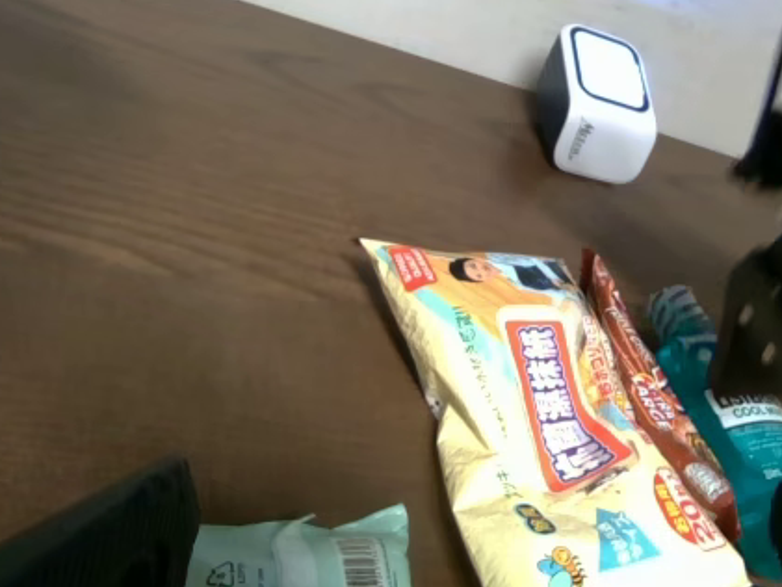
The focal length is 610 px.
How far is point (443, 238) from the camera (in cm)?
39.2
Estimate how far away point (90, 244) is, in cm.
28.7
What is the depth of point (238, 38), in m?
0.48
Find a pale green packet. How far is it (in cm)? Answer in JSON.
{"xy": [288, 567], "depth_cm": 19.3}
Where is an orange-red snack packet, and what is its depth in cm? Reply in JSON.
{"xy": [660, 417], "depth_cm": 30.8}
